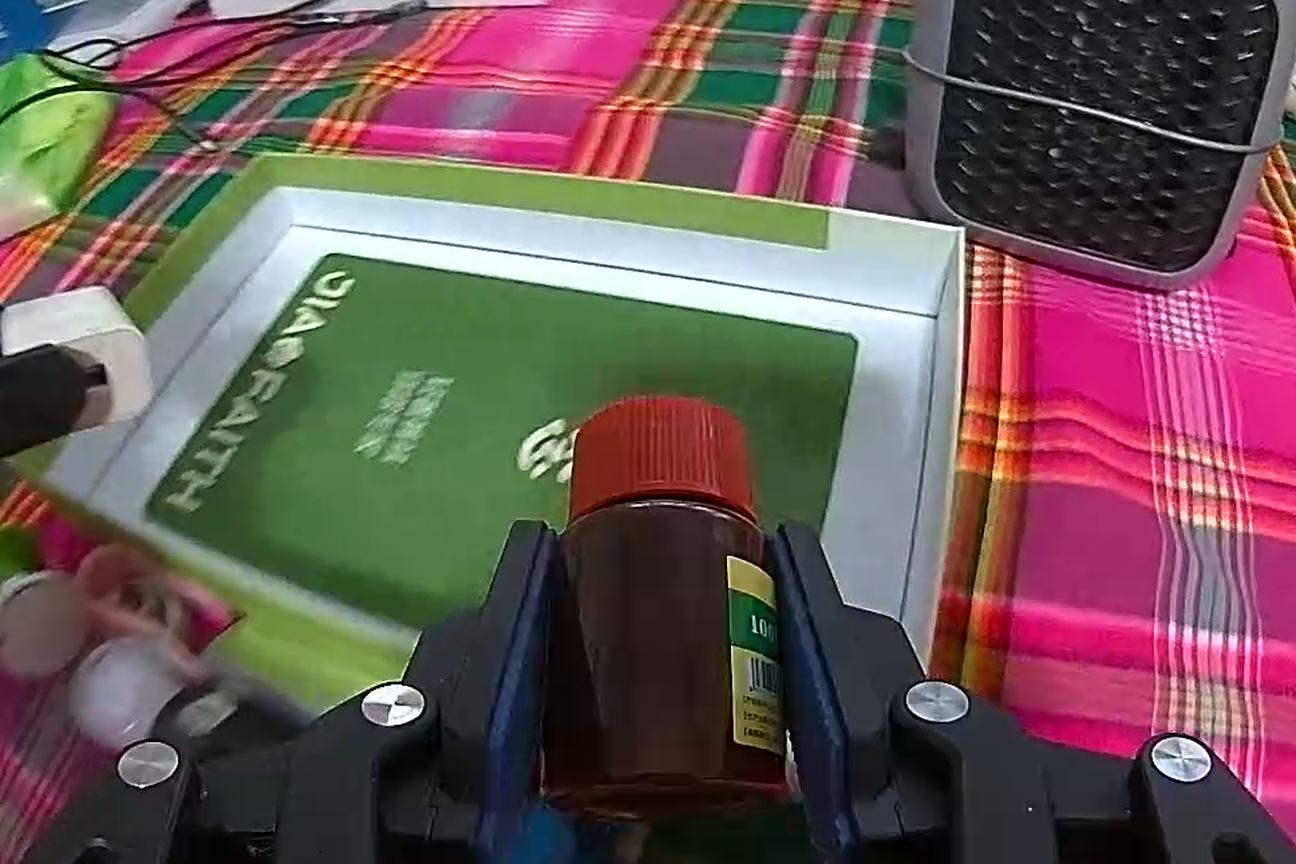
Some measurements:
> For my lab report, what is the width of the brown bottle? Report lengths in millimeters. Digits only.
25
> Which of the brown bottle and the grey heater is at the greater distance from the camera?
grey heater
